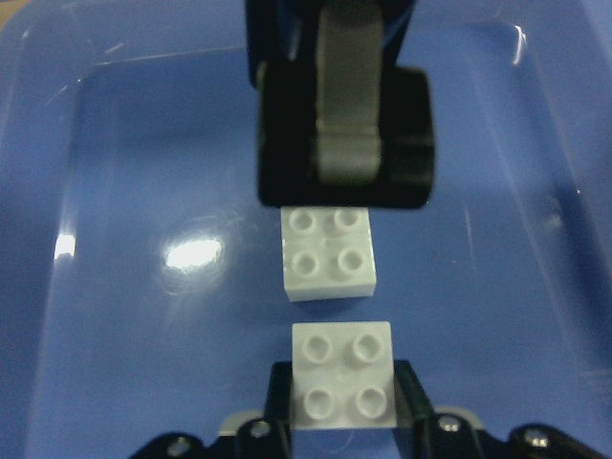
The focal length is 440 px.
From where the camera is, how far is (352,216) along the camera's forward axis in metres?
0.159

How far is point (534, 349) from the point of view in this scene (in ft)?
0.510

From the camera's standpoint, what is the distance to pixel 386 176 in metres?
0.064

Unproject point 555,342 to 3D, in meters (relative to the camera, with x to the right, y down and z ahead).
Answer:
(0.086, 0.041, 0.156)

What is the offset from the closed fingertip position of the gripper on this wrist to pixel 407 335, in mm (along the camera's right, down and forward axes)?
(24, -21, 1)

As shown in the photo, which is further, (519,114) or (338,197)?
(519,114)

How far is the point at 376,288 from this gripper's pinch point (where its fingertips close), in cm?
4.0

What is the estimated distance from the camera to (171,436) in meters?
0.109

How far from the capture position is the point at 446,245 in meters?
0.172

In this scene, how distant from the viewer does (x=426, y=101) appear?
2.65 inches

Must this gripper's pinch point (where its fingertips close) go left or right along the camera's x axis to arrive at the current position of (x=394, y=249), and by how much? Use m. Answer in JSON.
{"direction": "right", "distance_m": 0.021}

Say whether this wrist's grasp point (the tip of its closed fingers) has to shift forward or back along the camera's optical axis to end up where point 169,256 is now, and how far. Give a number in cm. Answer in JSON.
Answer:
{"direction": "forward", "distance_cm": 1.9}

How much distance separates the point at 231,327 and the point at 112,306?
49 millimetres

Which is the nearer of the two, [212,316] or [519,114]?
[212,316]

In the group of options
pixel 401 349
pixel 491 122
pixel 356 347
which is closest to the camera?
pixel 356 347

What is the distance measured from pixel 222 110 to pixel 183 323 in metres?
0.097

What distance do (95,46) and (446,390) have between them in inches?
8.63

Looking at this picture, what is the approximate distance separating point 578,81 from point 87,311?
0.219 metres

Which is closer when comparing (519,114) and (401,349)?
(401,349)

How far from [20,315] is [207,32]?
5.88 inches

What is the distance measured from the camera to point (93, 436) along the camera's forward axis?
0.156 meters

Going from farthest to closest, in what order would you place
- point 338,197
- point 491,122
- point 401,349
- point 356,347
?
point 491,122, point 401,349, point 356,347, point 338,197

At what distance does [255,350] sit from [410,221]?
0.078 meters

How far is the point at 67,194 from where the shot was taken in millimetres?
193

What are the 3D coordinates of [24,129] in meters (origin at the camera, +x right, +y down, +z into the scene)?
(-0.121, -0.041, 0.185)

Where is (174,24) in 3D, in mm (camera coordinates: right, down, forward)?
(-66, -98, 213)

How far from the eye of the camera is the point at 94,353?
0.546 feet
